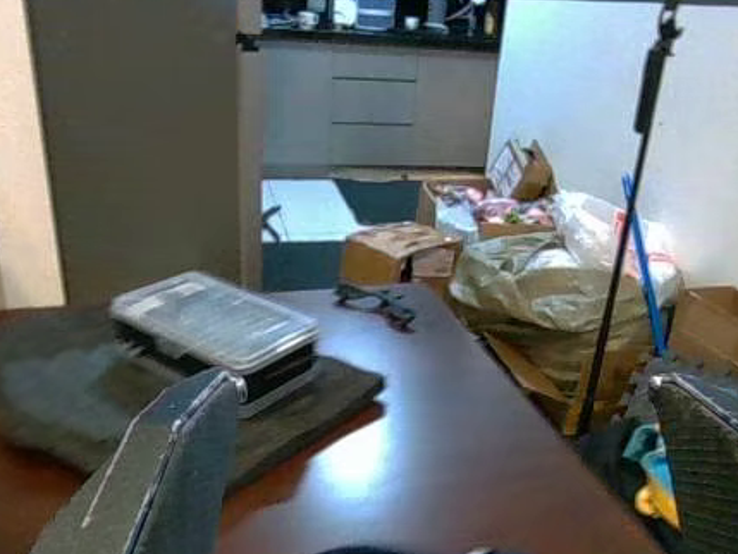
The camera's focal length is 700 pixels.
Operator: Could you estimate how far the spot at [511, 403] is from the camera? [mm]
Robot: 562 millimeters
Operator: Work out how far the spot at [434, 322] is from the camera's viewpoint. [mm]
Robot: 688 millimeters
Operator: ok so the spot at [429, 234] and the spot at [444, 527], which one is further away from the camera in this shot
Robot: the spot at [429, 234]
Operator: how far away is the spot at [150, 546] from the spot at [429, 234]
[mm]
Robot: 1768 millimeters
Operator: Measure the spot at [511, 403] to the spot at [434, 322], straight line. [mm]
Robot: 148 millimeters
Operator: If you measured straight from the spot at [568, 258] to the spot at [444, 527] with a ruler, what would you get? [mm]
Robot: 1291 millimeters
Operator: How far does the spot at [150, 546] lie from the point of view of this shot? [mm]
Robot: 73 millimeters
Operator: depth from camera for the spot at [596, 518]
[mm]
Robot: 443 millimeters
